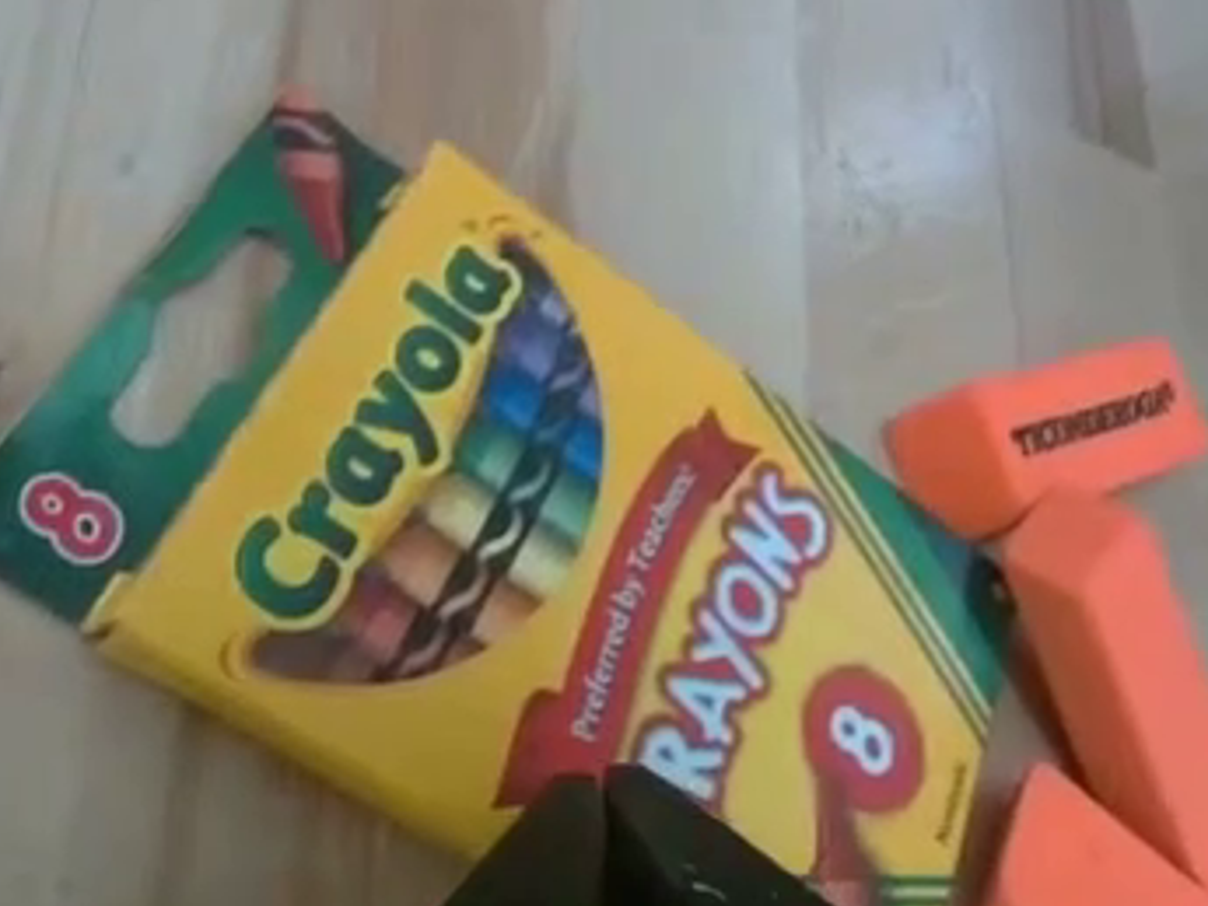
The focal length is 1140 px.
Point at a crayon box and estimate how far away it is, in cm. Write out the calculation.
Location: (509, 561)
Opposite edges: (242, 374), (948, 903)
Size in the image = sqrt((948 - 242)^2 + (903 - 374)^2) = 882 px
Real size ≈ 9.9 cm
Distance = focal length * real size / size in the image = 1140 * 9.9 / 882 = 12.8 cm
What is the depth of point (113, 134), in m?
0.123
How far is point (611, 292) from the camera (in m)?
0.133
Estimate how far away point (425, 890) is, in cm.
11.5
